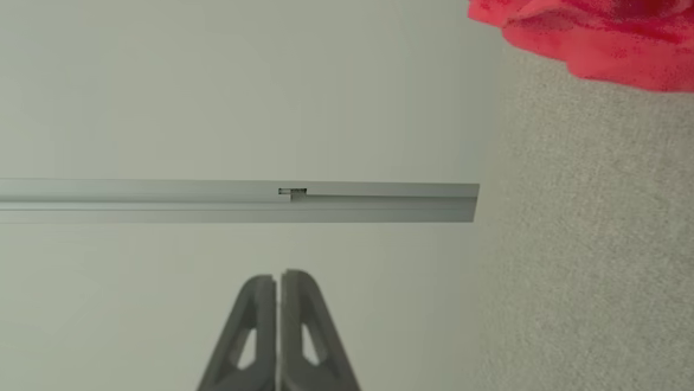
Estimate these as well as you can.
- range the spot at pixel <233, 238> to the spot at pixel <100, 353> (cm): 26.4
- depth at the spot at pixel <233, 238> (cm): 74.8
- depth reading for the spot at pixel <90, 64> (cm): 64.8
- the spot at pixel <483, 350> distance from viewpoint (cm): 39.2
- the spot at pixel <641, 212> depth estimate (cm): 23.2
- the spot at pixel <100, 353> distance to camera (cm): 77.9
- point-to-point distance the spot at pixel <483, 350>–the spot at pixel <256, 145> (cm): 40.4
